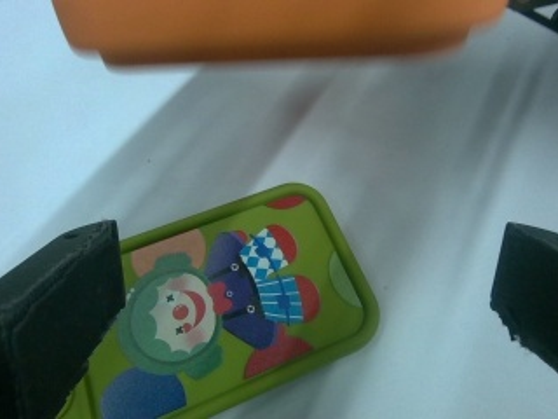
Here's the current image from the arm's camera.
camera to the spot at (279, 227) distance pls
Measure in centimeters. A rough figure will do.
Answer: 16 cm
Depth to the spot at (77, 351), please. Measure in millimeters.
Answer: 69 mm
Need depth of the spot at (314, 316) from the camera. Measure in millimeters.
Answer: 147 mm
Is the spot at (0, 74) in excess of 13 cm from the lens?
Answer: yes
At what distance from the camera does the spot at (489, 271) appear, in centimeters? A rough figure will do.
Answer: 17 cm
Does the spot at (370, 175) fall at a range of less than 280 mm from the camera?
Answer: yes
